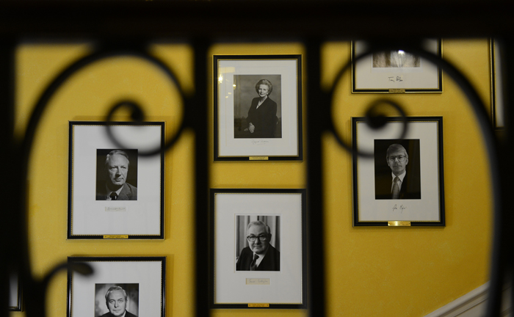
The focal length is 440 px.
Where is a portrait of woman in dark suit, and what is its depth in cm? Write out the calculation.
Location: (262, 112)
Edge pixels: (260, 137), (265, 79)
Apparent span = √((265 − 260)² + (137 − 79)²) = 58 px
True span ≈ 25.8 cm
Distance = focal length × true span / apparent span = 440 × 25.8 / 58 = 195.7 cm
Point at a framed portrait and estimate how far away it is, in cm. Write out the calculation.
Location: (257, 248)
Edge pixels: (257, 307), (258, 189)
Apparent span = √((258 − 257)² + (307 − 189)²) = 118 px
True span ≈ 50.8 cm
Distance = focal length × true span / apparent span = 440 × 50.8 / 118 = 189.4 cm
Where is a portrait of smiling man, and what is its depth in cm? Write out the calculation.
Location: (397, 170)
Edge pixels: (396, 140), (398, 199)
Apparent span = √((398 − 396)² + (199 − 140)²) = 59 px
True span ≈ 25.8 cm
Distance = focal length × true span / apparent span = 440 × 25.8 / 59 = 192.4 cm
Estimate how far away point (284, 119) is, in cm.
194.6
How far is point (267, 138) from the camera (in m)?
1.942
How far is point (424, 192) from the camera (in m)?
1.928
